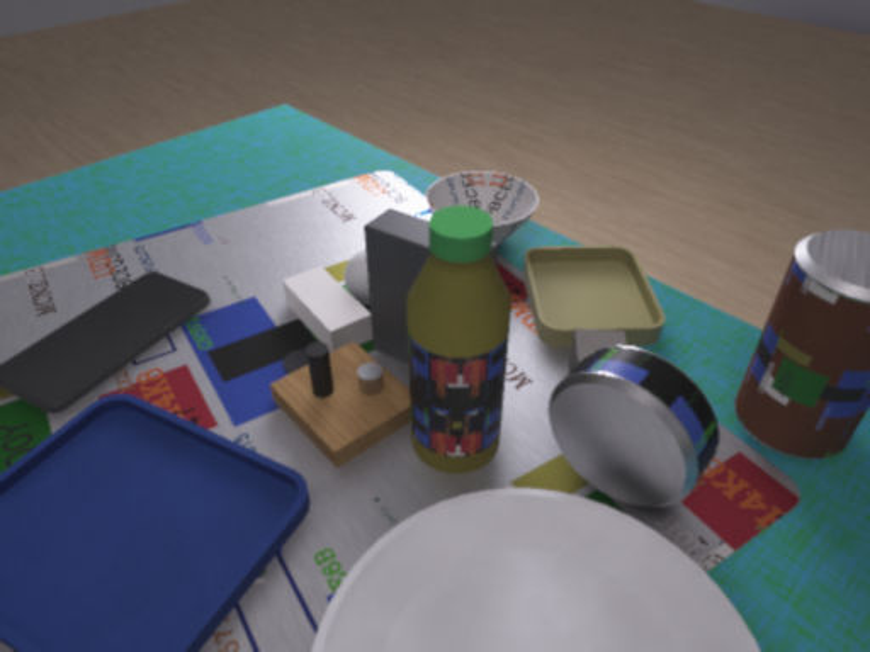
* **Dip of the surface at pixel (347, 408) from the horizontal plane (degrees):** 0
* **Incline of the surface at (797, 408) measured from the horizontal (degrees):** 90
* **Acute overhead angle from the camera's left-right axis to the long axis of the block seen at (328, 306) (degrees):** 54
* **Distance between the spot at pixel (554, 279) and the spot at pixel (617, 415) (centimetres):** 21.4
